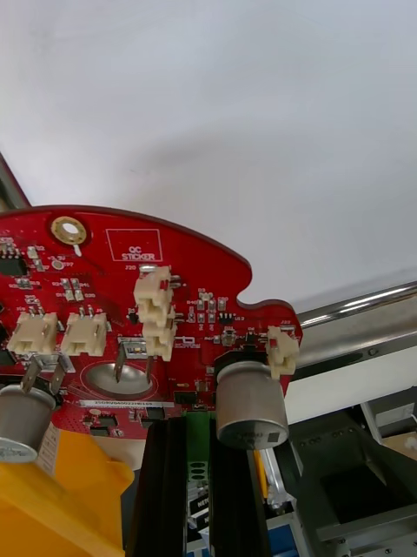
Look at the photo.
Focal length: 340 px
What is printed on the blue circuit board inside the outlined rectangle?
The circuit board is red; it reads "QC STICKER".
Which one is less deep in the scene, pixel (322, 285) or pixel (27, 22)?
Pixel (27, 22) is nearer the lens.
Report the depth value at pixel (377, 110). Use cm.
That's 14.3 centimetres.
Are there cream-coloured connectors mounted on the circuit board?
Yes, several cream-coloured connectors are mounted on it.
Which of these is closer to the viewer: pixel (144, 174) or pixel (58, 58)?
Pixel (58, 58) is nearer the lens.
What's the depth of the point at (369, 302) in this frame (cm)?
The depth is 19.8 centimetres.
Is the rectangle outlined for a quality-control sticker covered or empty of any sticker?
Empty of any sticker.
